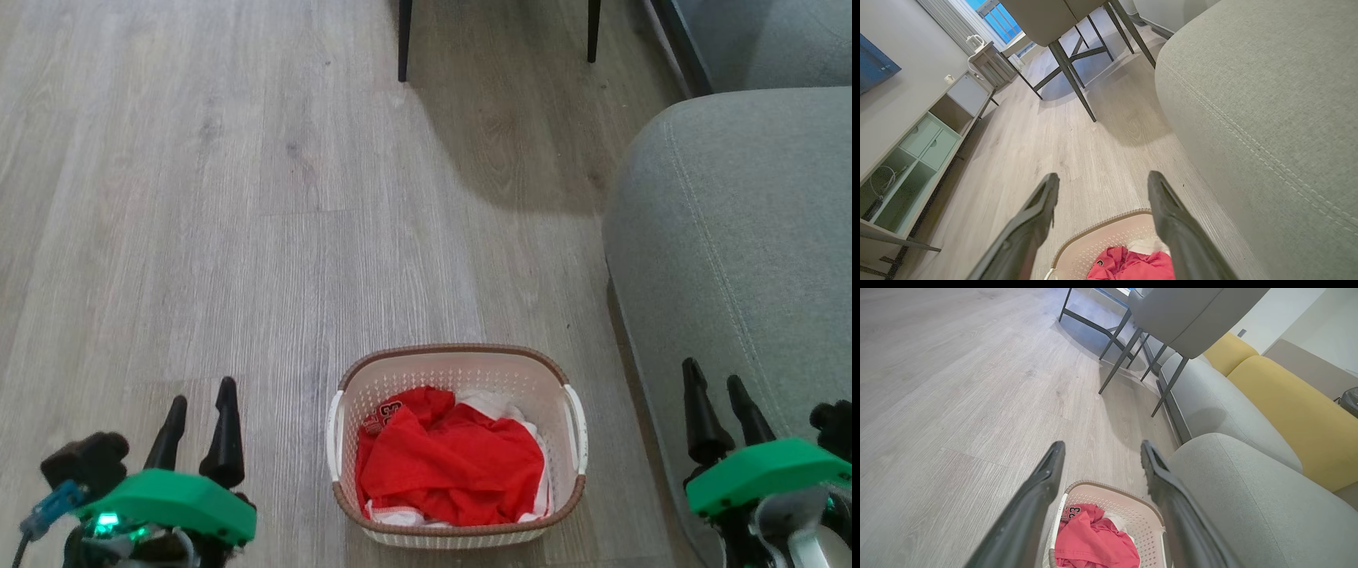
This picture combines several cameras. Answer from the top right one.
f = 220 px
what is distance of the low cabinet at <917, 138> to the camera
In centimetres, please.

about 148.7 centimetres

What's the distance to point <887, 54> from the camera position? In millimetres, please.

about 2031 millimetres

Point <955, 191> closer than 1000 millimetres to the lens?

no

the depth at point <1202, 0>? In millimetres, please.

about 685 millimetres

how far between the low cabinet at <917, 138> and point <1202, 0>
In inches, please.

about 74.2 inches

